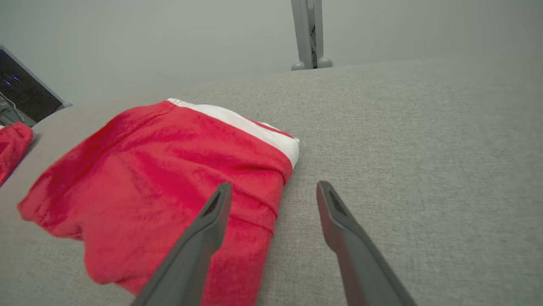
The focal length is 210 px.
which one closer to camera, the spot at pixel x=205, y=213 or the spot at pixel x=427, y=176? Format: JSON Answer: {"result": "spot at pixel x=205, y=213"}
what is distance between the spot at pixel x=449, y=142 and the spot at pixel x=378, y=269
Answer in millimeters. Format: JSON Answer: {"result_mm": 164}
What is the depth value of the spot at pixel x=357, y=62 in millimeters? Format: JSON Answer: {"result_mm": 542}
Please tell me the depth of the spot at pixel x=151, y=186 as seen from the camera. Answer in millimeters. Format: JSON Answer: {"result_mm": 148}
